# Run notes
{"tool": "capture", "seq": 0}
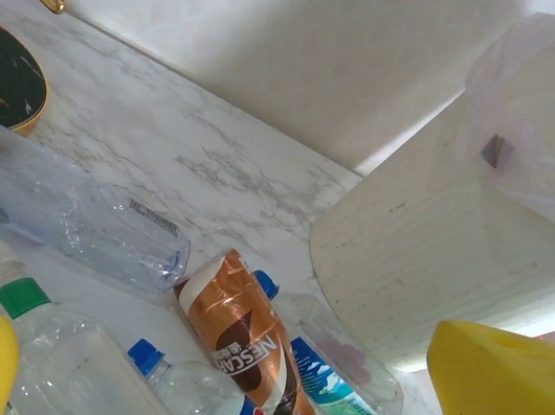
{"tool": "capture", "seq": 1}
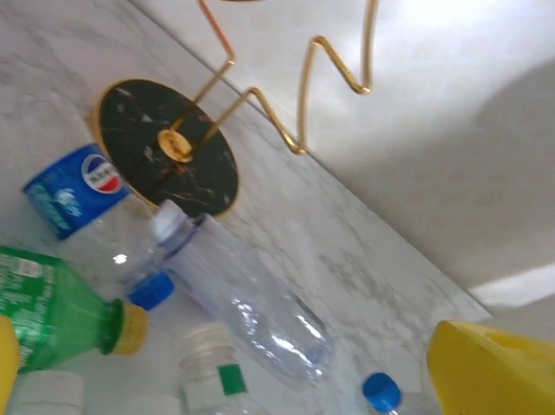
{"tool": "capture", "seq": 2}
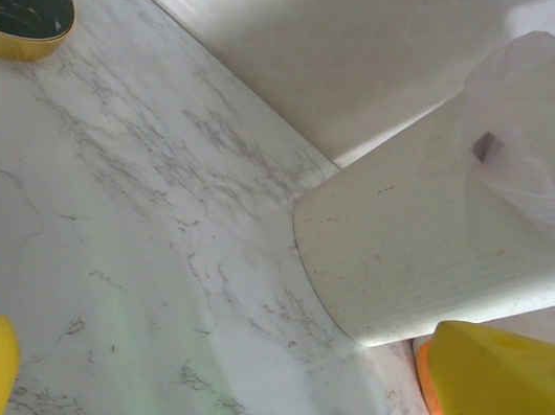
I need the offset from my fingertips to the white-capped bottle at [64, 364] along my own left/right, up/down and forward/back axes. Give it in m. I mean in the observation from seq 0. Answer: It needs 0.074 meters to the left, 0.084 meters down and 0.061 meters forward.
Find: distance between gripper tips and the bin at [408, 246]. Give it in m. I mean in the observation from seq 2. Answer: The gap is 0.361 meters.
